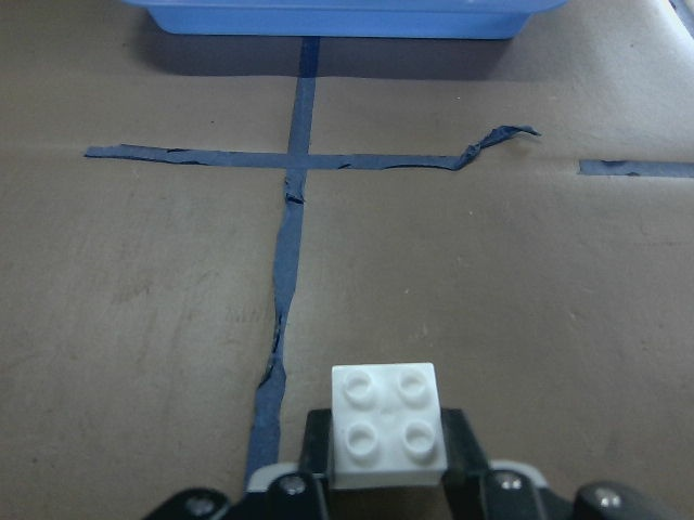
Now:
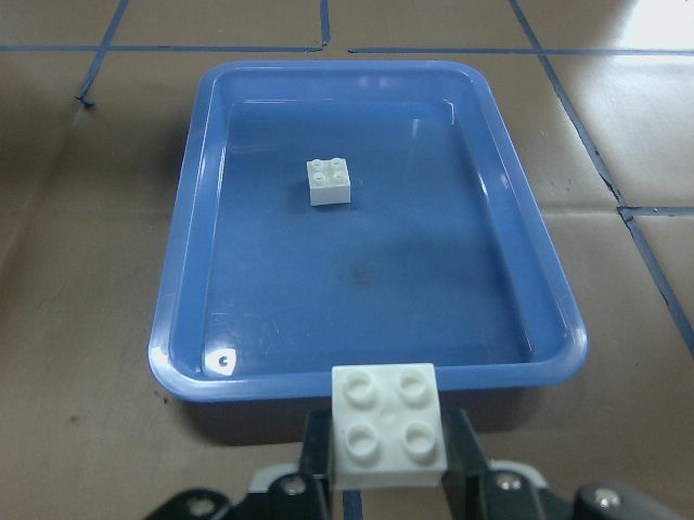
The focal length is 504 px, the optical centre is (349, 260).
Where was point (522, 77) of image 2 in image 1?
out of view
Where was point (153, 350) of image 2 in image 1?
out of view
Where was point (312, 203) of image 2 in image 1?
out of view
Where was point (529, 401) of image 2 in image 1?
[506, 66]
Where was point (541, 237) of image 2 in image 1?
out of view
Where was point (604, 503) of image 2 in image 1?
on the gripper
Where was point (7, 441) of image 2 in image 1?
out of view
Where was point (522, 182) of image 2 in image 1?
out of view
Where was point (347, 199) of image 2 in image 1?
out of view
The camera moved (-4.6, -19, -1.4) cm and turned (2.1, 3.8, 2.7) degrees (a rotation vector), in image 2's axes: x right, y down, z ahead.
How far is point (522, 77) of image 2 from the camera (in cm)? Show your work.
Match in image 1: out of view, so can't triangulate
Estimated depth ≈ 53.4 cm
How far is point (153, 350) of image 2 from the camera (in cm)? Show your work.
Match in image 1: out of view, so can't triangulate
Estimated depth ≈ 28.5 cm
